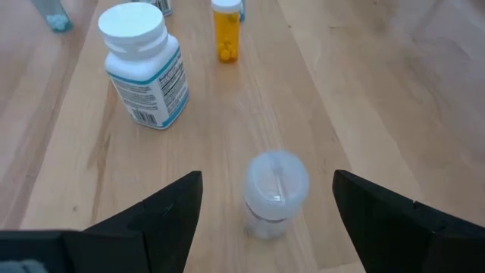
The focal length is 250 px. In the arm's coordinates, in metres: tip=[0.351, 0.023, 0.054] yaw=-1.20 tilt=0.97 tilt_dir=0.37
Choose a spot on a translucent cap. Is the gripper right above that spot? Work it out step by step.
Translucent cap: at (276, 177)
Spot straight below the gripper: (264, 191)
Offset right in the picture ≈ 0.006 m
Offset up in the picture ≈ 0.007 m
Picture right, in the arm's axes = (cos(yaw), sin(yaw)) = (cos(-1.20), sin(-1.20)) = (0.362, -0.932)
Picture up, in the arm's axes = (-sin(yaw), cos(yaw)) = (0.932, 0.362)
Move = offset right × picture right + offset up × picture up = 0.006 × (0.362, -0.932) + 0.007 × (0.932, 0.362) = (0.009, -0.003) m
Goal = tip + move = (0.351, 0.023) + (0.009, -0.003) = (0.360, 0.020) m
Distance to move = √(0.009² + (-0.003)²) = 0.009 m
Lined up (within 0.02 m)? 0.009 < 0.02, so yes
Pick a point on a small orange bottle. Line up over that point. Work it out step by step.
Small orange bottle: at (228, 30)
Spot straight below the gripper: (264, 191)
Offset right in the picture ≈ -0.025 m
Offset up in the picture ≈ 0.164 m
Picture right, in the arm's axes = (cos(yaw), sin(yaw)) = (cos(-1.20), sin(-1.20)) = (0.362, -0.932)
Picture up, in the arm's axes = (-sin(yaw), cos(yaw)) = (0.932, 0.362)
Move = offset right × picture right + offset up × picture up = -0.025 × (0.362, -0.932) + 0.164 × (0.932, 0.362) = (0.144, 0.083) m
Goal = tip + move = (0.351, 0.023) + (0.144, 0.083) = (0.495, 0.106) m
Distance to move = √(0.144² + 0.083²) = 0.166 m
Lined up to begin with (within 0.02 m)? 0.166 ≥ 0.02, so no
